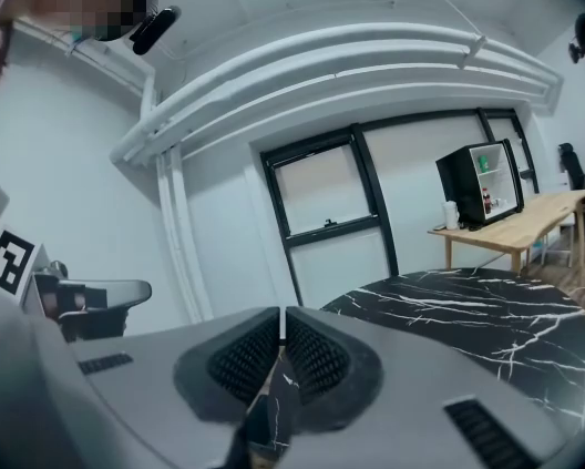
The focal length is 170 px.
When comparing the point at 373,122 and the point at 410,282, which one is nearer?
the point at 410,282

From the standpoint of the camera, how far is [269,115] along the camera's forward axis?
120.0 cm

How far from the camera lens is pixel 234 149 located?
126.4 centimetres

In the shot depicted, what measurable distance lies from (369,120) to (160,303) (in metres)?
2.563

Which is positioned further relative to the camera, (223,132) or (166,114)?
(223,132)

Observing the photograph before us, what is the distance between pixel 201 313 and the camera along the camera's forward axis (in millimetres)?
1209

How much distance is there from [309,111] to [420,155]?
3.669ft

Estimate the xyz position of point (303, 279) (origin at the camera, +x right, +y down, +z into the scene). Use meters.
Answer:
(0.104, 0.440, 1.593)

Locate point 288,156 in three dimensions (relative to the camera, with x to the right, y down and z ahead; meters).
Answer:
(-0.031, -0.730, 1.472)

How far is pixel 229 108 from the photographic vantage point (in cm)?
95.8

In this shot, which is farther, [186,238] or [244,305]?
[244,305]

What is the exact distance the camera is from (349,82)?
1013mm

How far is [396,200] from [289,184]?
0.992 metres

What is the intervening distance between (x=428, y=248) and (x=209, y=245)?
6.576 ft

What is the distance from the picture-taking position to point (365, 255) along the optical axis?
58.15 inches

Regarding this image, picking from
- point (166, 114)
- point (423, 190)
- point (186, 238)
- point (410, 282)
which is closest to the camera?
point (410, 282)

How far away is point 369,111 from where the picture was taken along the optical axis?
3.718ft

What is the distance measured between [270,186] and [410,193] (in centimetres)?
129.8

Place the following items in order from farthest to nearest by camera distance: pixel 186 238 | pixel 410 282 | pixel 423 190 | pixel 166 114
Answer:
1. pixel 423 190
2. pixel 186 238
3. pixel 166 114
4. pixel 410 282

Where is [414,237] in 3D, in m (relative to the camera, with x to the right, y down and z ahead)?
(1.122, 0.044, 1.355)

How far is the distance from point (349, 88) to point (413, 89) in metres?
0.594

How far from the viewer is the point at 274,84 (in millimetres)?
870

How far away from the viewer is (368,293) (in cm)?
62.8
